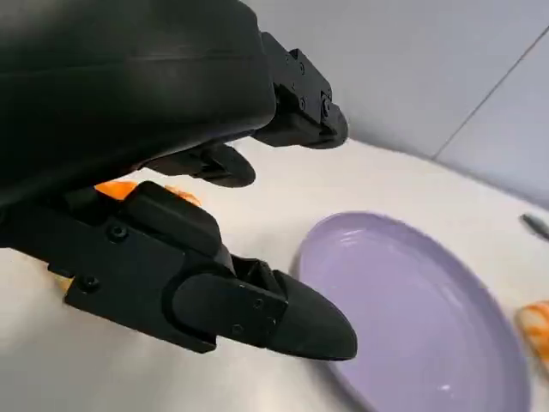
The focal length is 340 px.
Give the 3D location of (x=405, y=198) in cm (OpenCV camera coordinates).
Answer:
(17.0, -1.2, 45.5)

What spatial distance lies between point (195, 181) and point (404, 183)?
314 millimetres

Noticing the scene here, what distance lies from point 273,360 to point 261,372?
12 mm

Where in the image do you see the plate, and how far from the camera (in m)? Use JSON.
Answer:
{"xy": [412, 309], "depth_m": 0.295}

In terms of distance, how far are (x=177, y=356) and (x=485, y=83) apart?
0.541 m

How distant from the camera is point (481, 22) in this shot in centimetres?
44.0

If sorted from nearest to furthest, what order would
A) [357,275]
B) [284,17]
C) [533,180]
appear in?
[357,275]
[284,17]
[533,180]

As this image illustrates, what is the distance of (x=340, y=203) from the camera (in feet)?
1.254

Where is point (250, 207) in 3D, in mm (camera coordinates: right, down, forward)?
(-27, 0, 320)

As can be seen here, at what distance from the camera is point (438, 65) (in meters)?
0.478

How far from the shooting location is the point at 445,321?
300mm

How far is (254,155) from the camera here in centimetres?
38.6

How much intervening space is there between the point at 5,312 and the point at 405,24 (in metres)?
0.506

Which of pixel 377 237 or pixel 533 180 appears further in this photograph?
pixel 533 180

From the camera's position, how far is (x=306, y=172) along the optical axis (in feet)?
1.322

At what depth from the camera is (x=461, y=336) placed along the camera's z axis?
29.2 centimetres

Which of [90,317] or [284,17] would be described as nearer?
[90,317]

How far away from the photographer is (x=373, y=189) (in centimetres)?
44.0
